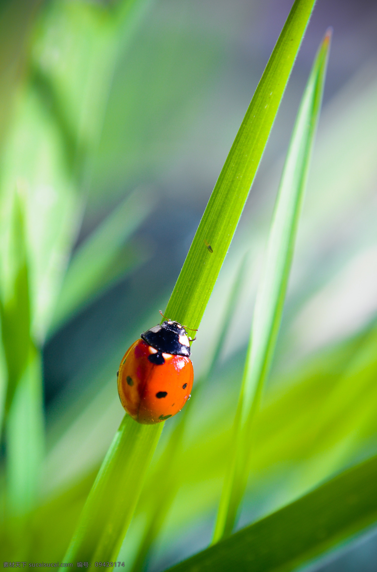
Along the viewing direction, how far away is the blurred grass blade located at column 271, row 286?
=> The depth is 2.7 centimeters.
